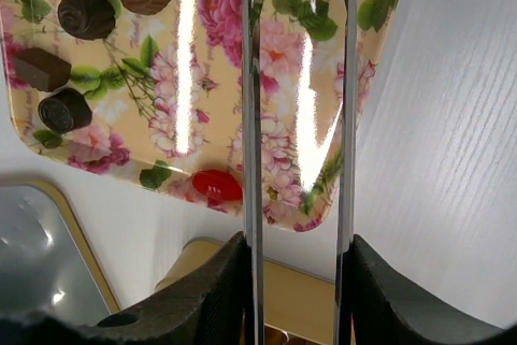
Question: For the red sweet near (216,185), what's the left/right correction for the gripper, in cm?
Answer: It comes to 5.4 centimetres left.

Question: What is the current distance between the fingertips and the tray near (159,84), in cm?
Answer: About 15.7 centimetres straight-line.

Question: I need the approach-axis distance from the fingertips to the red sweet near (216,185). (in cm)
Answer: Looks like 9.1 centimetres.

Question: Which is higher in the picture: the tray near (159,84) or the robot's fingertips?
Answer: In the picture, the tray near (159,84) appears higher than the robot's fingertips.

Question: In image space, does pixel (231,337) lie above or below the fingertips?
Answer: Pixel (231,337) appears below the fingertips in the image.

